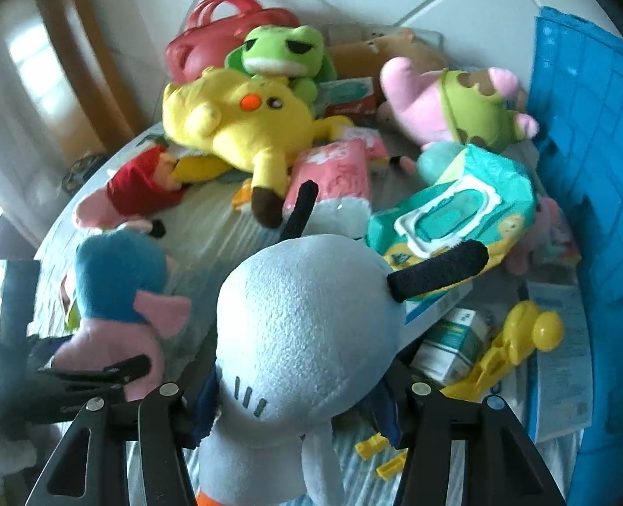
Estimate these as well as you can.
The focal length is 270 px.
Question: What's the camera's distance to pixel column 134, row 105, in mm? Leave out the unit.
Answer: 619

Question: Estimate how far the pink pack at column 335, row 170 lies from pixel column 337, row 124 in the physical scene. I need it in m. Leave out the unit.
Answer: 0.152

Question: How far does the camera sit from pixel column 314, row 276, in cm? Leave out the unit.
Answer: 7.8

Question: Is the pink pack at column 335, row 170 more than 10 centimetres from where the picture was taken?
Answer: yep

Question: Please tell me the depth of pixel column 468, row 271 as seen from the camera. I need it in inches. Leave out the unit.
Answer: 2.6

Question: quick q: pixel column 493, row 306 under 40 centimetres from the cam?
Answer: yep

